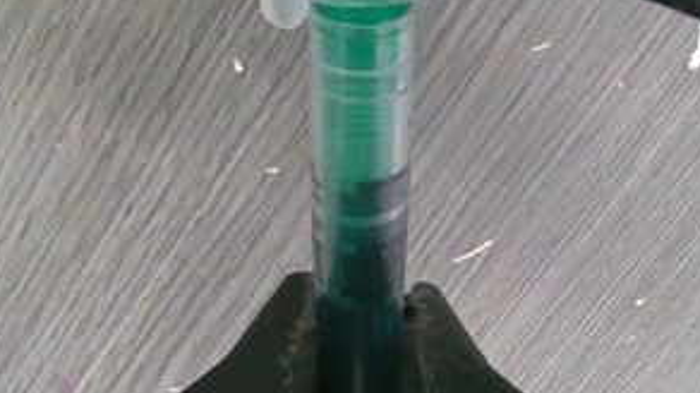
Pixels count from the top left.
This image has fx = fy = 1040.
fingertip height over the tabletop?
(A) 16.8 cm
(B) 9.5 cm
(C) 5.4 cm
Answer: C
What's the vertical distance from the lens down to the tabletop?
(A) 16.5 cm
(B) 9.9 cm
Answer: A
